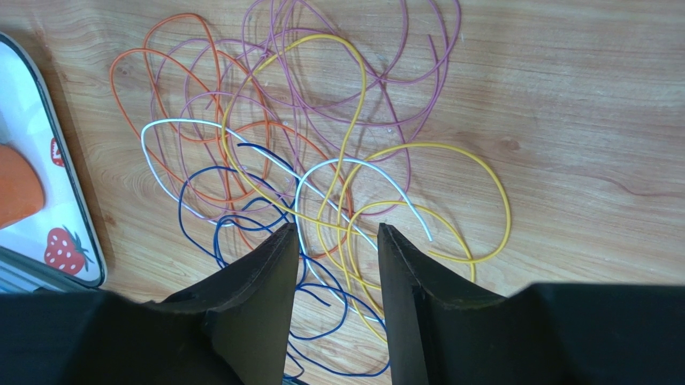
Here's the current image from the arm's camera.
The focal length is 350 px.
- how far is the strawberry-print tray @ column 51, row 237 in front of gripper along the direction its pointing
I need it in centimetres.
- About 13.7 centimetres.
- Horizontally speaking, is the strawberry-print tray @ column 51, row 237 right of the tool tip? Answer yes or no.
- No.
